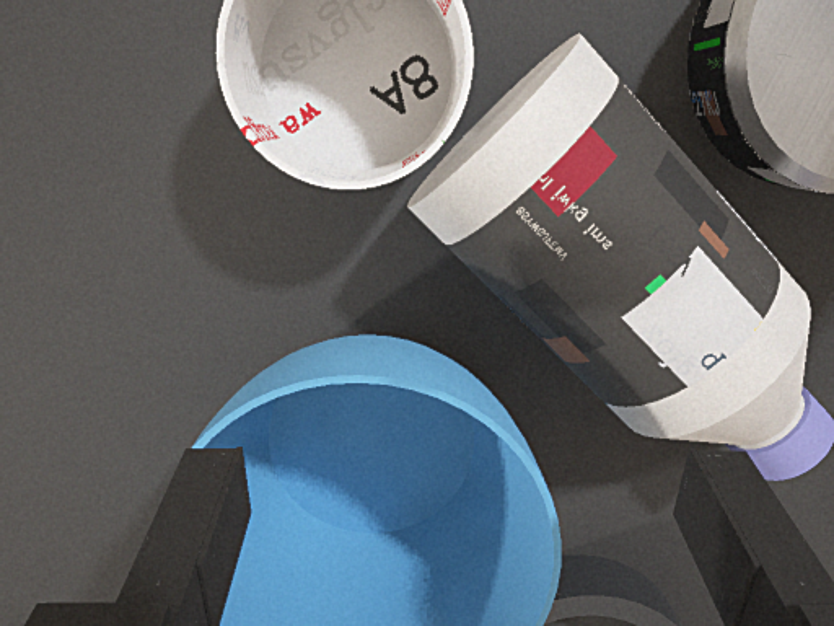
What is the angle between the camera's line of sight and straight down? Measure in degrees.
16 deg.
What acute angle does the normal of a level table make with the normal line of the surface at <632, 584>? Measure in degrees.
90 deg.
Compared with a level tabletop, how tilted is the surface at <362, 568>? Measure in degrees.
70 deg.
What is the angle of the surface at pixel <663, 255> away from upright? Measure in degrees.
79 deg.
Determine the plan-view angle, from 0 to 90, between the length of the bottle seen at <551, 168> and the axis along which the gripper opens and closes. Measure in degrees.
44 deg.
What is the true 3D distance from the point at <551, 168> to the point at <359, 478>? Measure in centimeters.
14.4cm.
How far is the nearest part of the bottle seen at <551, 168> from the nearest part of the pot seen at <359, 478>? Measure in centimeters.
2.2cm.
